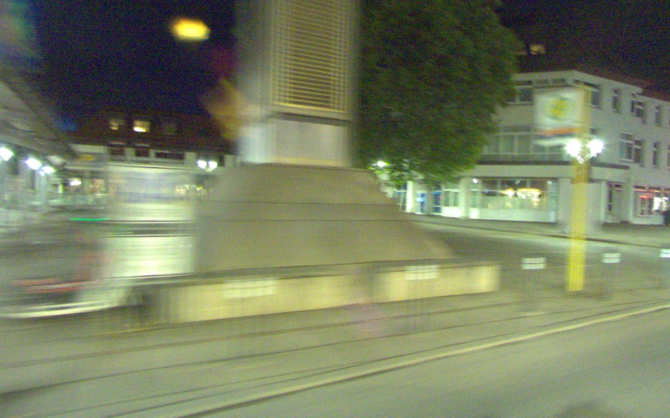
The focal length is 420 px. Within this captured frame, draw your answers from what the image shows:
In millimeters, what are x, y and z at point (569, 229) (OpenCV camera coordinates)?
(4183, 349, 7708)

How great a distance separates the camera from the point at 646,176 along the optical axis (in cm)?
4048

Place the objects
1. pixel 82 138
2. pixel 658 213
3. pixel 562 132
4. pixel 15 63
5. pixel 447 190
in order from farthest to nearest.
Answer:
1. pixel 82 138
2. pixel 658 213
3. pixel 447 190
4. pixel 562 132
5. pixel 15 63

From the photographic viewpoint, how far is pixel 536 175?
111 ft

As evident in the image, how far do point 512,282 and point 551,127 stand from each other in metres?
2.86

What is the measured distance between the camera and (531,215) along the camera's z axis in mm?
34169

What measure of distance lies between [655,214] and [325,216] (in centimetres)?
4634

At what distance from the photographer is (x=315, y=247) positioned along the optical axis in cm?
631

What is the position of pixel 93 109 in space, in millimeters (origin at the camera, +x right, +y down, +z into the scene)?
(-29059, -11573, 49463)

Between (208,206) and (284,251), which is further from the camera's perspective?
(208,206)

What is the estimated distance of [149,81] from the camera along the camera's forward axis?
14.6ft

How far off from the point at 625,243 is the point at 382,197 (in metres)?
14.3

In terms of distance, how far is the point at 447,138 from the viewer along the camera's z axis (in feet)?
65.1

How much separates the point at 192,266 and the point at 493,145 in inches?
1315

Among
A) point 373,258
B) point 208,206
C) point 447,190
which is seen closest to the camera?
point 373,258

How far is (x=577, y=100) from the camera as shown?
759cm

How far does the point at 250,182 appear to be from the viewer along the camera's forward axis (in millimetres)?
6433

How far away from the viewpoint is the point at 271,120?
725cm

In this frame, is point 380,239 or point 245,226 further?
point 380,239

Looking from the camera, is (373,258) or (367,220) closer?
(373,258)

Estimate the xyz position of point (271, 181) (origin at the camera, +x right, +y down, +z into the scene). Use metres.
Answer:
(-1.01, -0.42, 6.60)

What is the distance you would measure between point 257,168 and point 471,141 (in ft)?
51.4

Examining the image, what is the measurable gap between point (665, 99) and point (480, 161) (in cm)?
2304
